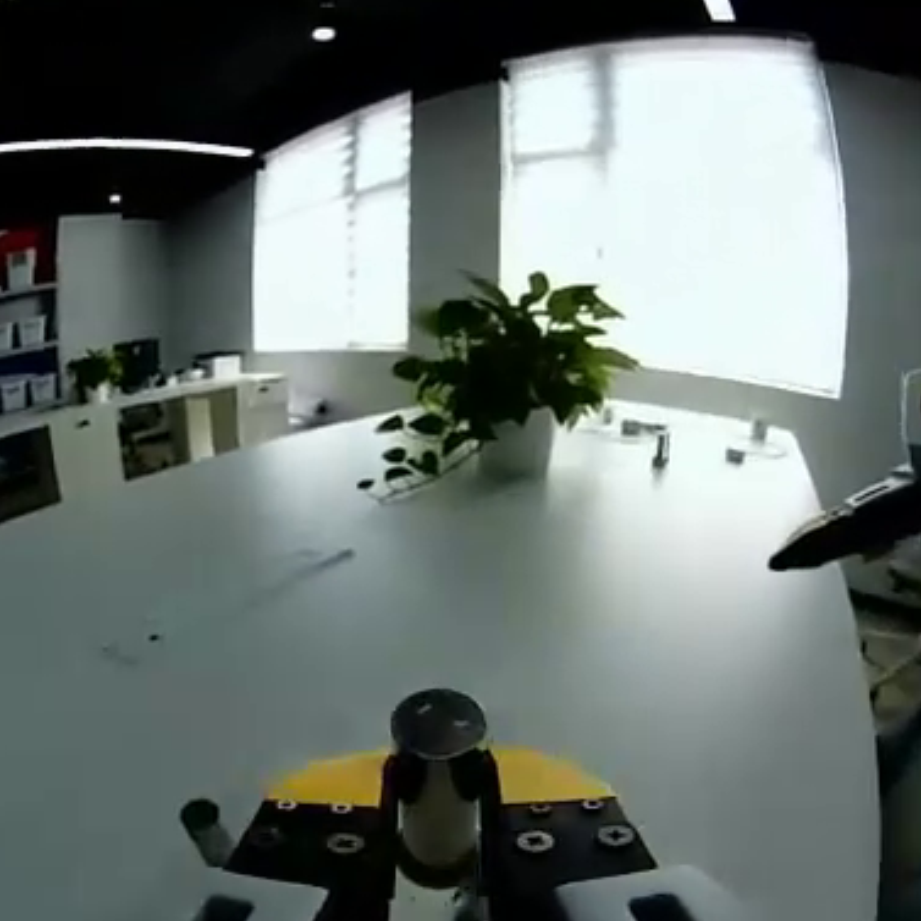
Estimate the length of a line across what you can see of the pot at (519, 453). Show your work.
Actual size ≈ 11.7 cm
Edge pixels: (487, 443), (553, 443)
Apparent size = 553 - 487 = 66 px
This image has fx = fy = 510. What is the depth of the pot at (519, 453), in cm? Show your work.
Distance from the camera = focal length × actual size / apparent size = 510 × 11.7 / 66 = 90.4 cm
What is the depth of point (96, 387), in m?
2.701
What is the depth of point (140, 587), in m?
0.513
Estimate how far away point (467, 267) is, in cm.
261.9
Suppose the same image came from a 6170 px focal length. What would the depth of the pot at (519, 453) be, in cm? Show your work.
Distance from the camera = focal length × actual size / apparent size = 6170 × 11.7 / 66 = 1093.8 cm
